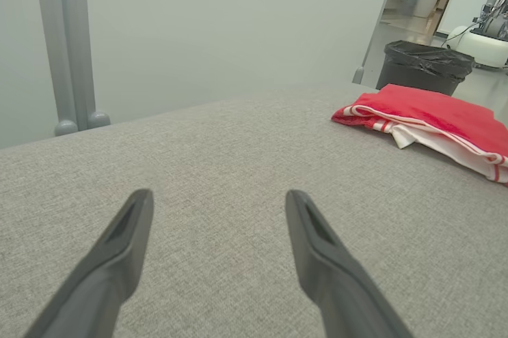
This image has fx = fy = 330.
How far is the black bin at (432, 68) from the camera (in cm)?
102.8
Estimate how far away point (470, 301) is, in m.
0.186
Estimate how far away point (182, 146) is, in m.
0.299
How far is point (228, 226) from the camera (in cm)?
21.1
